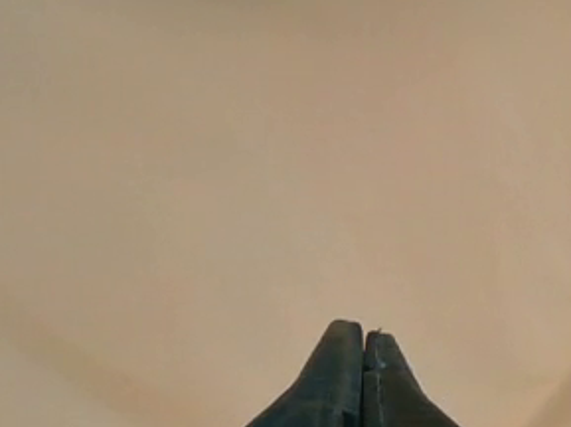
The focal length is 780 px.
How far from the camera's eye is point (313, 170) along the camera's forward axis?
228 millimetres

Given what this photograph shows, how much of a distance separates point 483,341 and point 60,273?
0.137 meters

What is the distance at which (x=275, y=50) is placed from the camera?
8.48 inches

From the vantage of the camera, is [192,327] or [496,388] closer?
[192,327]

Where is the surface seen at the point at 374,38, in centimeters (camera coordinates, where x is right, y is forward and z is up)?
(2.6, 22.0, 4.9)

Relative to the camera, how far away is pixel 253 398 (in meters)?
0.245

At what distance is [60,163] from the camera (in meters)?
0.212

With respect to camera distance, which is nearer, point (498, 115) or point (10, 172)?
point (10, 172)

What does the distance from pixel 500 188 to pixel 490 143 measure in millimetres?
16

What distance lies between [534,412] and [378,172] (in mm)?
112

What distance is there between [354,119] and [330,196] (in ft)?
0.078

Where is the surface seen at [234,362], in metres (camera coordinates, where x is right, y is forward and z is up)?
(-0.015, 0.240, -0.046)

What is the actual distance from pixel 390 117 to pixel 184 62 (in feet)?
0.201

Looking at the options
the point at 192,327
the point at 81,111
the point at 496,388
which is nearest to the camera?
the point at 81,111

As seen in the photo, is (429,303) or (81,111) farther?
(429,303)

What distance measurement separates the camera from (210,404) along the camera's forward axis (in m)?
0.242

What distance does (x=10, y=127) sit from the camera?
8.16 inches

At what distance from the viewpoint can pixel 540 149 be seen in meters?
0.241

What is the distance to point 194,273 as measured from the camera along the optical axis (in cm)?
22.9

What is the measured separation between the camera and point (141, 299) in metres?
0.228

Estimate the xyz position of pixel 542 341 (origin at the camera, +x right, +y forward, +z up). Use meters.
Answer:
(0.090, 0.263, -0.045)

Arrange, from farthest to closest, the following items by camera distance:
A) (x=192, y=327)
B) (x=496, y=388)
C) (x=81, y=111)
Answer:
(x=496, y=388) → (x=192, y=327) → (x=81, y=111)
